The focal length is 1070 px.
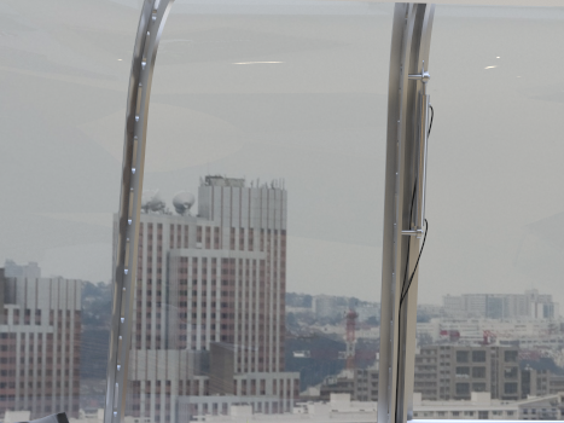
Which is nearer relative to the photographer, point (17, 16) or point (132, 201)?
point (17, 16)

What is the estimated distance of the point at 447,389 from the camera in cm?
657

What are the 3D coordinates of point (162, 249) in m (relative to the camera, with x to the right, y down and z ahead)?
(-0.71, 0.23, 6.46)

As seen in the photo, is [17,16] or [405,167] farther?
[405,167]

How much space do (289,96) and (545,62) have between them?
1.49 meters

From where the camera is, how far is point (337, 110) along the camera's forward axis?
20.7ft

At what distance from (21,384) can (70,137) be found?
1.47 meters

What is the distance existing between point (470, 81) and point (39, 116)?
244 cm

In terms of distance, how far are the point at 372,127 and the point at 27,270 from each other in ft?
7.06

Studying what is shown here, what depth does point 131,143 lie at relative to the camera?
6.33 m

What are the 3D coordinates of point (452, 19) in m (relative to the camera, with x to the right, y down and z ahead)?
(0.95, -1.06, 6.02)

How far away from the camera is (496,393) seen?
6.57m

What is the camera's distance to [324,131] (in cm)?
634

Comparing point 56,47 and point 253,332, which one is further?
point 253,332

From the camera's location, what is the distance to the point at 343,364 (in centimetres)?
656

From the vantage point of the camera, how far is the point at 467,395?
658cm

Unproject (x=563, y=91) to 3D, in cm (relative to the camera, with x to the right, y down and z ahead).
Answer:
(164, -70, 626)

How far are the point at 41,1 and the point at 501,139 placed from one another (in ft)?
8.80

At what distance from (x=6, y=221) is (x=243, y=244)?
1.36 meters

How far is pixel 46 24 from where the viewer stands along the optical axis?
232 inches

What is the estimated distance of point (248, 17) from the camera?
19.9 ft
